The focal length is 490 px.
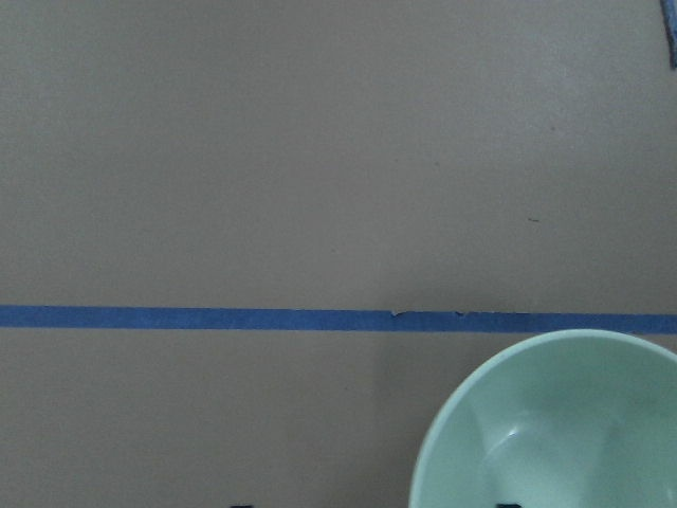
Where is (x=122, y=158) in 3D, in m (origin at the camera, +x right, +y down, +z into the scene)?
(-0.104, -0.047, 0.235)

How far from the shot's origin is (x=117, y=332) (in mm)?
217

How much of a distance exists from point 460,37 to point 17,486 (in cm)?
29.6

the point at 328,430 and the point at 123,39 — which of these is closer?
the point at 328,430

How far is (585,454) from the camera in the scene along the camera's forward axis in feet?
0.688

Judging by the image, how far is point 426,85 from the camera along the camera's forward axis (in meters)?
0.255

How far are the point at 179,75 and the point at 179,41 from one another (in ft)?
0.064

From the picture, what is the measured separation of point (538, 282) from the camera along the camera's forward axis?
23.6 cm

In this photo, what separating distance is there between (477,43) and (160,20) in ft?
0.548

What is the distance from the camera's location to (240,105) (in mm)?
246

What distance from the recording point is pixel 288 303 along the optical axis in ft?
0.740

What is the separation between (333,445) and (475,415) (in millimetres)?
62

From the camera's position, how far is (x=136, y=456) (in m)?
0.207

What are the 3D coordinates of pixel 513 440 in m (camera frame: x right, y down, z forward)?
(0.075, 0.079, 0.212)

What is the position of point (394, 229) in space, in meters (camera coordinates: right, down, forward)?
(0.026, -0.013, 0.237)

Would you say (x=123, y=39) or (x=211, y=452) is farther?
(x=123, y=39)

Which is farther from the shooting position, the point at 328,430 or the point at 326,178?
the point at 326,178

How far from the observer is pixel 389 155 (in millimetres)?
245

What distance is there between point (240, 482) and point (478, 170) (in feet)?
0.595

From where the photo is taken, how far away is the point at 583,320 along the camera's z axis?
233mm

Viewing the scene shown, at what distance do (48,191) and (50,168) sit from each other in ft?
0.036
